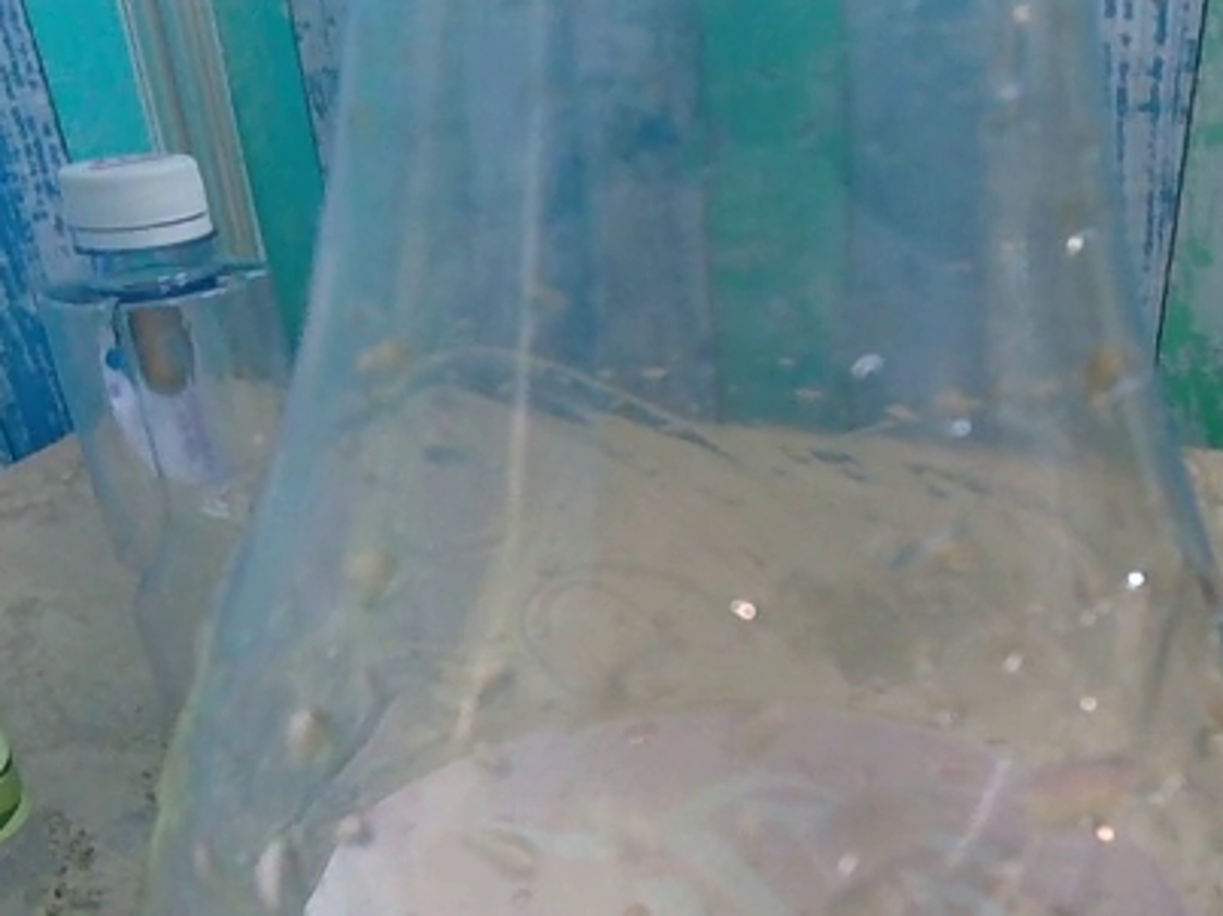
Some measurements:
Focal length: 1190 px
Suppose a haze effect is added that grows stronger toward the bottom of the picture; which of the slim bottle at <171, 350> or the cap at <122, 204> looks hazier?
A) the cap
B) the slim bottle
B
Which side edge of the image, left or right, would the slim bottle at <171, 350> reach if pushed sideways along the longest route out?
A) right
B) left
A
